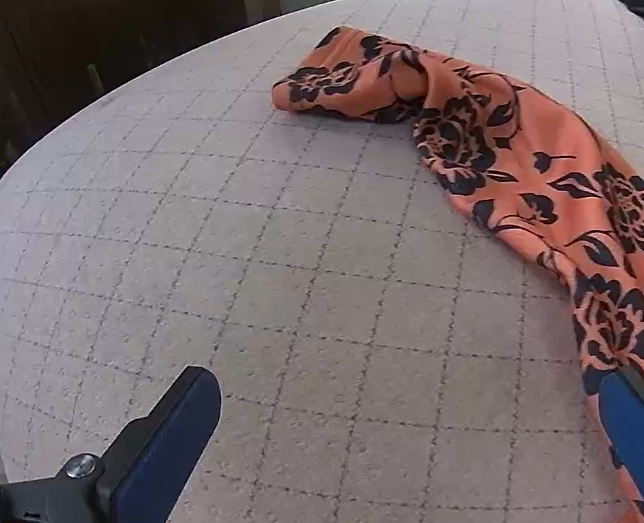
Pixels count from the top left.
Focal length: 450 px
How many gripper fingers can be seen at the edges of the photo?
Two gripper fingers can be seen.

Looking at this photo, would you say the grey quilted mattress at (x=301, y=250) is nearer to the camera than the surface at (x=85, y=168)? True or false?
true

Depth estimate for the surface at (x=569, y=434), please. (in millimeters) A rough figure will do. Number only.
155

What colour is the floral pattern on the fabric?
Black

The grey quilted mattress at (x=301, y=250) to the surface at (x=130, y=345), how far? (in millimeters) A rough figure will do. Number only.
95

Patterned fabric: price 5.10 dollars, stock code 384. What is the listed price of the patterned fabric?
The listed price is 5.10 dollars.

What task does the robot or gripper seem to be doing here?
Handling a piece of fabric

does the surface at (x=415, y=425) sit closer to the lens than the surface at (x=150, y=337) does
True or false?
true

